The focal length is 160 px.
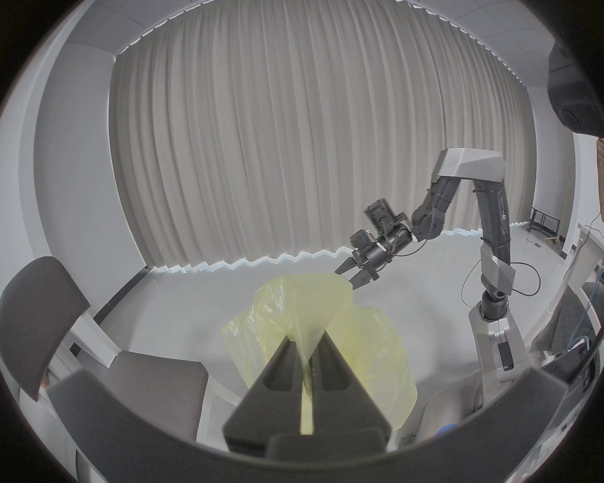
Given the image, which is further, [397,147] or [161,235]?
[161,235]

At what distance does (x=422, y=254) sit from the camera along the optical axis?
1339mm

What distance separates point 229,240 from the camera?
4.791 feet

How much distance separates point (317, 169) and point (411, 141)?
2.913ft

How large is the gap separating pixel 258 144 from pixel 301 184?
47.4 cm

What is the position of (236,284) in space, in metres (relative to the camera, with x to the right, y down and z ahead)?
(-0.555, 0.345, 1.280)

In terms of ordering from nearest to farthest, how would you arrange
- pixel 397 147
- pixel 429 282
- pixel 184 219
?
pixel 429 282
pixel 397 147
pixel 184 219

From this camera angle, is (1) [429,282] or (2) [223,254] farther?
(2) [223,254]

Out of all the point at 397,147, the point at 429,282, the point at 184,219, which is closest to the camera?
the point at 429,282

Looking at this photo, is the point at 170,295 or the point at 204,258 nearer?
the point at 170,295

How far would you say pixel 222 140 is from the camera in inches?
42.19

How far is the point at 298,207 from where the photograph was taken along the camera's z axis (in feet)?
4.461

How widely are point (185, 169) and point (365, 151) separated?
1.535m

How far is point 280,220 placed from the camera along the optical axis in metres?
1.417

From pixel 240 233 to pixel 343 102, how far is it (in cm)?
139.7

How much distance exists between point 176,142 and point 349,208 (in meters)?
1.626

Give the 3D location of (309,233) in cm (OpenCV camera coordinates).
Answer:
(6.0, -8.2, 145.9)

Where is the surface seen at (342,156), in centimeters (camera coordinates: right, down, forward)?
(31.4, -69.4, 120.1)

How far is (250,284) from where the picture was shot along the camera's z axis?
125.7 cm

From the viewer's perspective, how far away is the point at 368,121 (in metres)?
1.069

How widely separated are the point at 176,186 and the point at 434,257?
8.059 ft

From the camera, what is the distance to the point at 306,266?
142.2 centimetres

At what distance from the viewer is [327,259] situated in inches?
58.66
